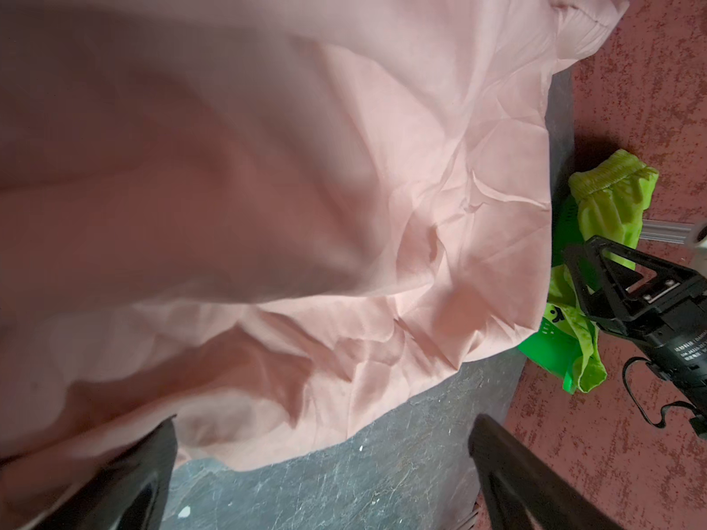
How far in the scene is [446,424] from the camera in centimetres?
41.4

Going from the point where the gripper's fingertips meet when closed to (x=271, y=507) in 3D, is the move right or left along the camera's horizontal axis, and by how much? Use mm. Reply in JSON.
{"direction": "left", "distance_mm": 40}

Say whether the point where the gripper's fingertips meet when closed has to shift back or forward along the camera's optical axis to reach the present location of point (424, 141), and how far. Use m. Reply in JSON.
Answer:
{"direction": "forward", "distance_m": 0.057}

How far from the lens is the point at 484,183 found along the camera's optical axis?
0.252m

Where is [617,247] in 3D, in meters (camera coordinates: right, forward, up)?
(0.272, 0.340, 0.017)

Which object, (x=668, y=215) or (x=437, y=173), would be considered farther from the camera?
(x=668, y=215)

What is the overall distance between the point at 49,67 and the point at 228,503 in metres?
0.185

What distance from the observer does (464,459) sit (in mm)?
537

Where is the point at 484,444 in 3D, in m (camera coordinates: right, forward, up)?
(0.038, 0.093, -0.049)

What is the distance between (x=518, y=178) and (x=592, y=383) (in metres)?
0.448

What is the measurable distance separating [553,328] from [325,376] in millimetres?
533

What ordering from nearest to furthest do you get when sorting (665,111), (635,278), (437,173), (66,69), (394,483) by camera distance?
1. (66,69)
2. (437,173)
3. (394,483)
4. (635,278)
5. (665,111)

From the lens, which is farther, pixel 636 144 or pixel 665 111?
pixel 636 144

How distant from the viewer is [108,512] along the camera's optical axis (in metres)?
0.061

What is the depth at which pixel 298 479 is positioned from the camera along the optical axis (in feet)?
0.635

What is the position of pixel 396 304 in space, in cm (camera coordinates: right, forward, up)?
(2.7, 20.2, -2.4)

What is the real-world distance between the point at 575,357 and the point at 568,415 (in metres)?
0.338

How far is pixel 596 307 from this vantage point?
1.278 feet

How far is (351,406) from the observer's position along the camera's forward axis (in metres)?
0.153

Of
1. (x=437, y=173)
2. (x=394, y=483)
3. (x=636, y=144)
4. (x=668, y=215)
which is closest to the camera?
(x=437, y=173)

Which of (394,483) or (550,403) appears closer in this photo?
(394,483)

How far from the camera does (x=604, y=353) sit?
2.485 ft

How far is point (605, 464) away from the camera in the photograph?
0.695m

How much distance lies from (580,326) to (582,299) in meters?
0.110

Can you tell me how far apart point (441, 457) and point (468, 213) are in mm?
341

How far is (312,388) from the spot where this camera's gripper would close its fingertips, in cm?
3.7

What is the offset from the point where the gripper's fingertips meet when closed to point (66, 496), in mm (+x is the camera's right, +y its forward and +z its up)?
(-54, -33, 2)
